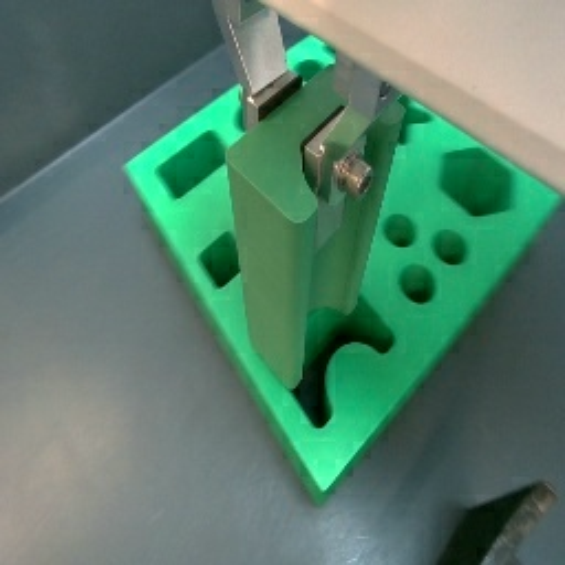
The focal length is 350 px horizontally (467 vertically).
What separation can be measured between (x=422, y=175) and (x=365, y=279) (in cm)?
8.0

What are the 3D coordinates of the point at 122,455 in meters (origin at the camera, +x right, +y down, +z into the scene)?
(-0.100, 0.085, 0.223)

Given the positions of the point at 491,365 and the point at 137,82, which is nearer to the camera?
the point at 491,365

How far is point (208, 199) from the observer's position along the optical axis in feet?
0.80

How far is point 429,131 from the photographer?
10.22 inches

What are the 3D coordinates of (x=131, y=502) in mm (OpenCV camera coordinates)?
(-90, 102, 211)

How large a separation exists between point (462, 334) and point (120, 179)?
0.31 m

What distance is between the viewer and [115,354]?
0.25 meters

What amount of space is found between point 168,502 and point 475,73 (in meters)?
0.22

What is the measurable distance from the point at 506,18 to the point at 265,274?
0.312 ft

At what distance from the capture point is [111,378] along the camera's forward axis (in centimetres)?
24.6

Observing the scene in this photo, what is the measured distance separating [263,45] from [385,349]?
0.15m

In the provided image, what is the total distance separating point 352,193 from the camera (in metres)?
0.12

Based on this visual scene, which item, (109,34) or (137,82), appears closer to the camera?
(109,34)

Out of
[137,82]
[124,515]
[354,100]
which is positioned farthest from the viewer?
[137,82]

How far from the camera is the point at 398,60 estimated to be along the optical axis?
7.0cm

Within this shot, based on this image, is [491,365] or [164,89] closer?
[491,365]

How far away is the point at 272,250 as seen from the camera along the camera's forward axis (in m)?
0.12

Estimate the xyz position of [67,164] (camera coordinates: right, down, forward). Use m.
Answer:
(-0.212, -0.090, 0.346)

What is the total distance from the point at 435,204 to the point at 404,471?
131 millimetres

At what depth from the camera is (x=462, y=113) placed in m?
0.07

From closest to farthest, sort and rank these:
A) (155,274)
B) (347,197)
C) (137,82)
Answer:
(347,197) → (155,274) → (137,82)

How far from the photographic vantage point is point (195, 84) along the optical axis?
0.39 m
